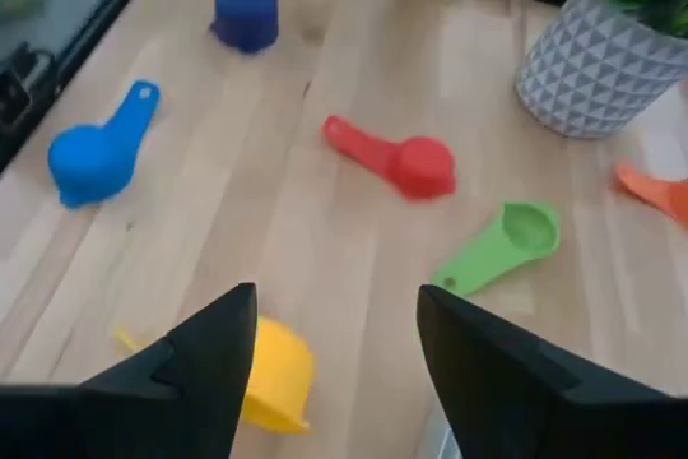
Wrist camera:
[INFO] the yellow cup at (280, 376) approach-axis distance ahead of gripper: 9.0 centimeters
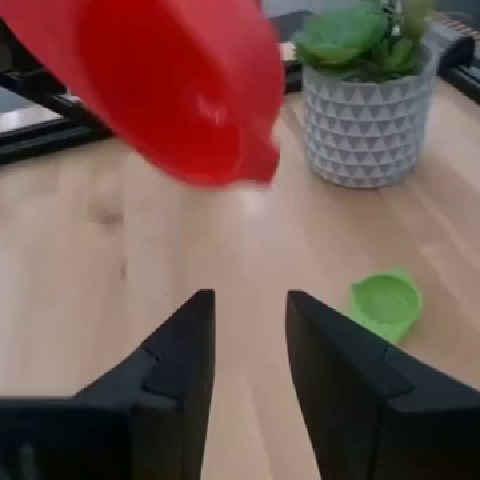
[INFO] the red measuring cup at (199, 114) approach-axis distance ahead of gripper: 3.1 centimeters
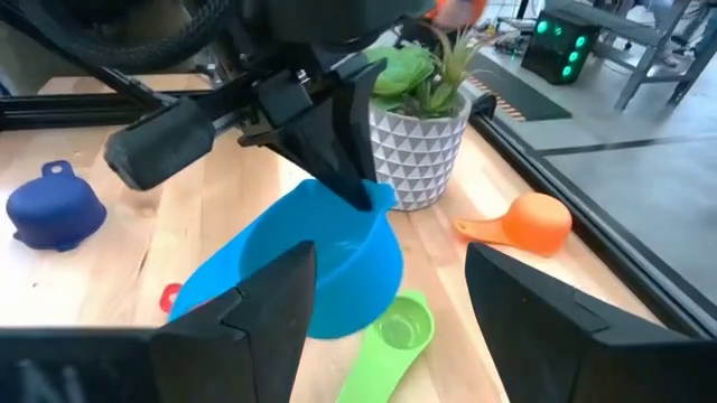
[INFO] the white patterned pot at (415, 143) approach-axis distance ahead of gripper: 28.1 centimeters
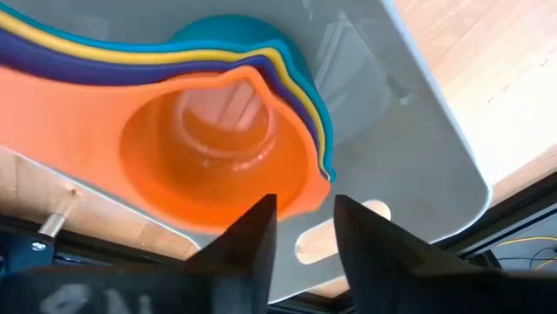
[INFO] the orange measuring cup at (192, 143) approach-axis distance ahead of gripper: 2.9 centimeters
